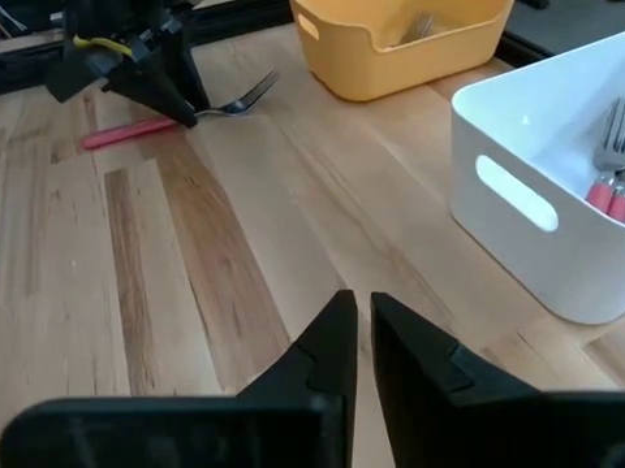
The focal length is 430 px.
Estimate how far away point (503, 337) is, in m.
0.227
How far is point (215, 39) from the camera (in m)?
0.536
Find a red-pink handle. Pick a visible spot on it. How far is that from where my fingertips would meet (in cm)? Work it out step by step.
Where the fingertips would meet: at (367, 307), depth ≈ 10.9 cm
Red-pink handle: at (117, 134), depth ≈ 38.9 cm
Forward = object depth - fingertip depth = 38.9 - 10.9 = 28.0 cm
Right of the fingertips ≈ -20.3 cm
Down from the fingertips ≈ -11.2 cm
Distance = √(forward² + right² + down²) = √(28.0² + (-20.3)² + (-11.2)²) = 36.4 cm
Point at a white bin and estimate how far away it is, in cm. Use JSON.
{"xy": [593, 264], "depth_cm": 18.9}
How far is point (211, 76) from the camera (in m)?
0.467
